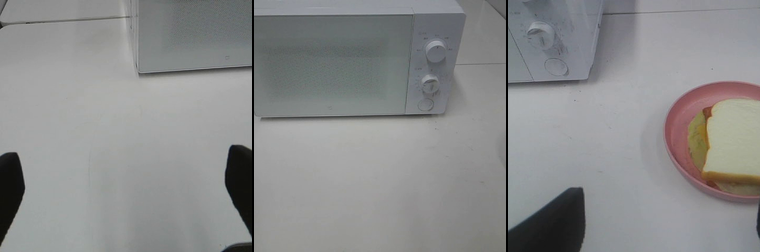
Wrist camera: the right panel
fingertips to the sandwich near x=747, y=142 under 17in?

yep

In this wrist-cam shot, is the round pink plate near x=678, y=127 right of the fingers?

yep

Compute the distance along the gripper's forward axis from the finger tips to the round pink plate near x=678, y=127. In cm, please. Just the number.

32.2

